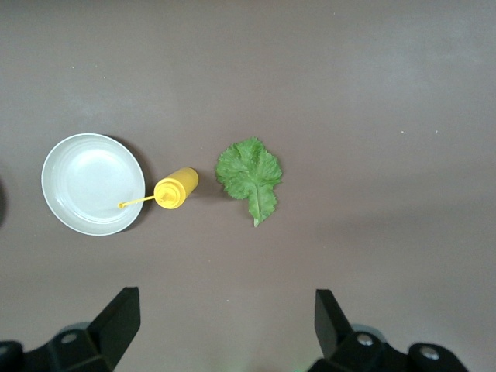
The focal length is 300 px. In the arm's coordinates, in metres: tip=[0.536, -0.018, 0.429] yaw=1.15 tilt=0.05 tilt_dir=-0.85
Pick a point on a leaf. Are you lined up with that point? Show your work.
Leaf: at (249, 170)
Going straight down, the gripper lands at: (246, 185)
Error right in the picture ≈ 0.006 m
Error up in the picture ≈ 0.026 m
Picture right, in the arm's axes = (cos(yaw), sin(yaw)) = (cos(1.15), sin(1.15)) = (0.408, 0.913)
Picture up, in the arm's axes = (-sin(yaw), cos(yaw)) = (-0.913, 0.408)
Move = error right × picture right + error up × picture up = 0.006 × (0.408, 0.913) + 0.026 × (-0.913, 0.408) = (-0.021, 0.016) m
New position = tip + move = (0.536, -0.018) + (-0.021, 0.016) = (0.515, -0.002) m
Length of the move = √((-0.021)² + 0.016²) = 0.026 m
Lined up (within 0.02 m)? 0.026 ≥ 0.02, so no
